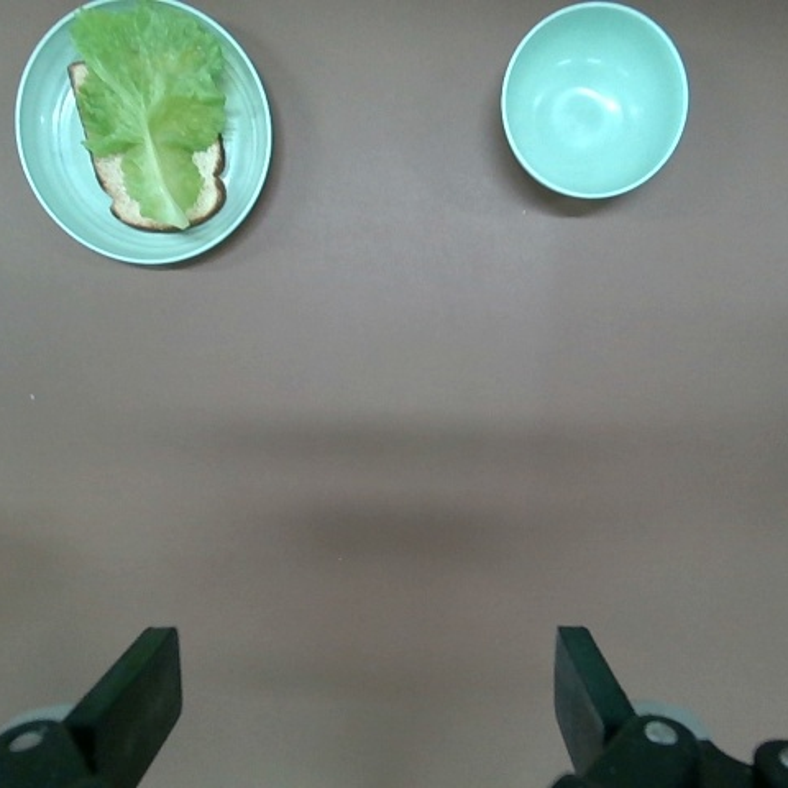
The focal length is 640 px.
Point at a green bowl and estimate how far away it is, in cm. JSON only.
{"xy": [595, 86], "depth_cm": 48.9}
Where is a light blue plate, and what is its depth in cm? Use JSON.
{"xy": [54, 160], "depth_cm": 50.3}
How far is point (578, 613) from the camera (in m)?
0.57
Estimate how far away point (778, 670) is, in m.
0.57
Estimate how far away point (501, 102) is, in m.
0.51
